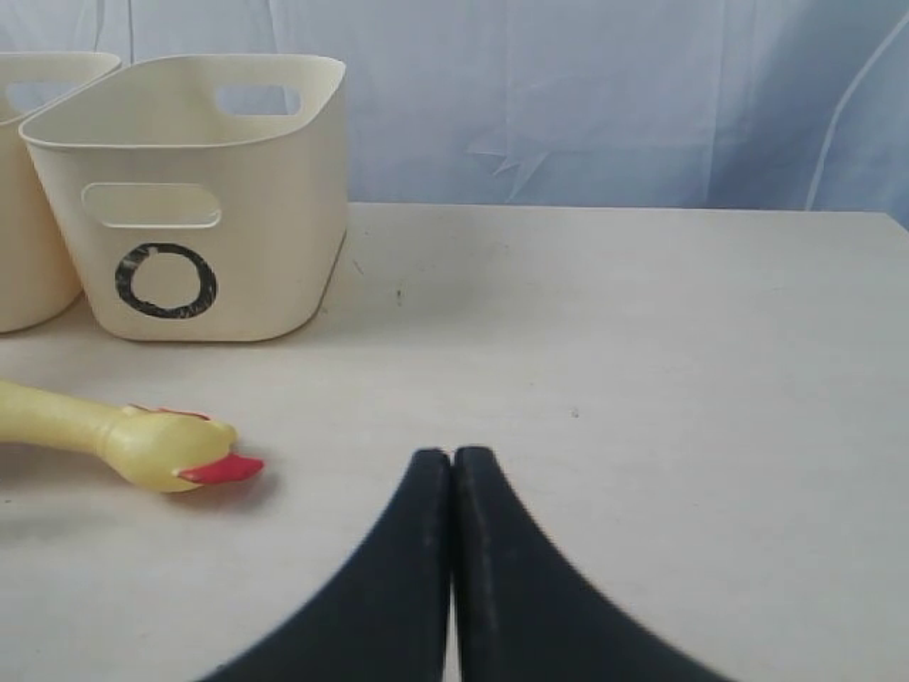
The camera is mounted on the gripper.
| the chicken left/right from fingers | Left: 14 cm. |
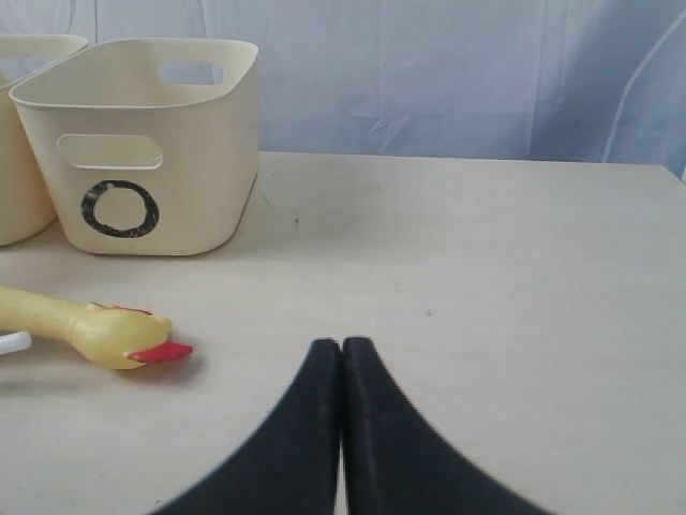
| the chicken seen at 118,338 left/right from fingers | Left: 14 cm. |
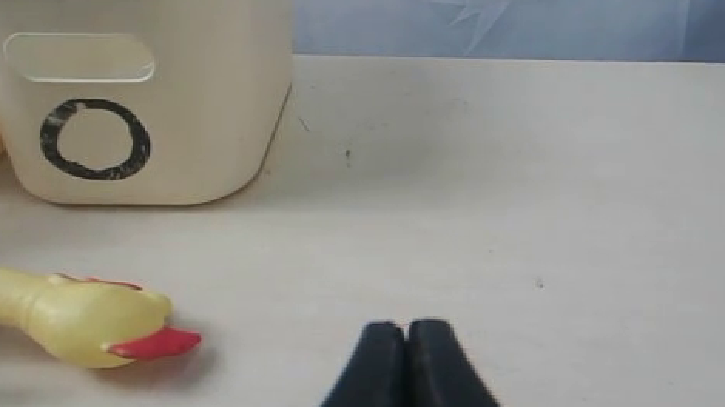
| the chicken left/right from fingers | Left: 14 cm. |
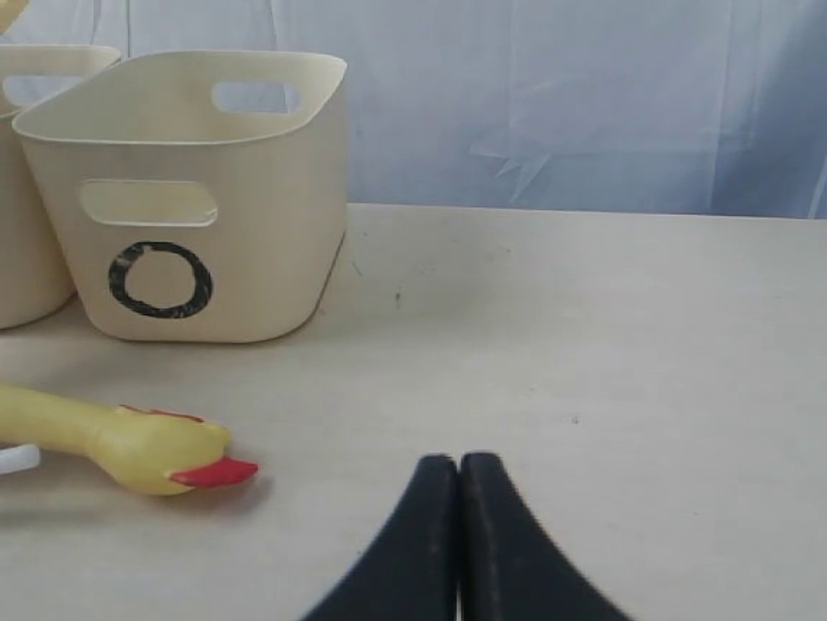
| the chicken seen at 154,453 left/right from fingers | Left: 14 cm. |
